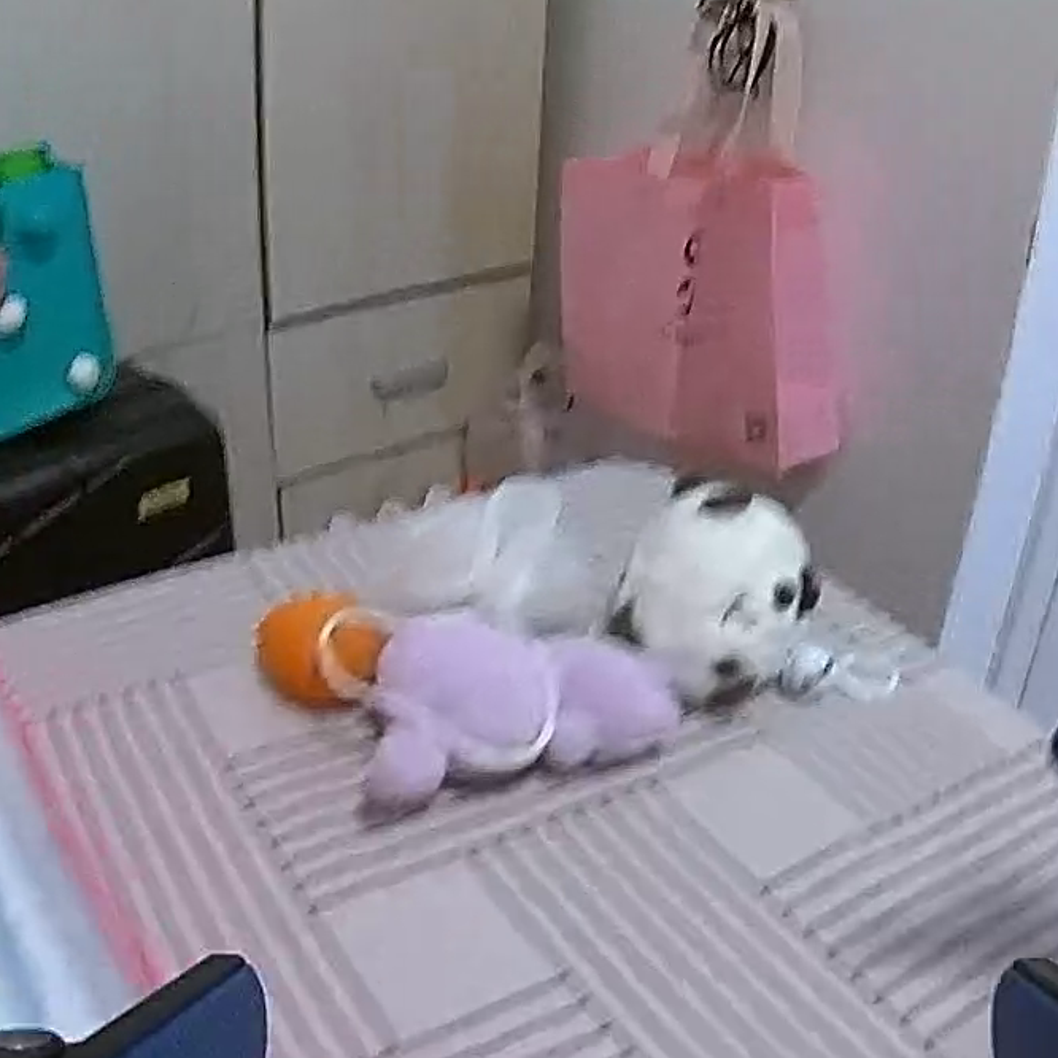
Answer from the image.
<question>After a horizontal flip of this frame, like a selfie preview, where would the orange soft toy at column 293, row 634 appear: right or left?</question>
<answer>right</answer>
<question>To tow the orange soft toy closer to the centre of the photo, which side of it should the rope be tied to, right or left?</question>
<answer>right</answer>
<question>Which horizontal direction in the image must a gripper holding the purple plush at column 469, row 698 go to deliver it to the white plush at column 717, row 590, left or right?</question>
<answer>right</answer>
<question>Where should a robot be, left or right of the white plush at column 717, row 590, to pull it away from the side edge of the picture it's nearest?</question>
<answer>left</answer>
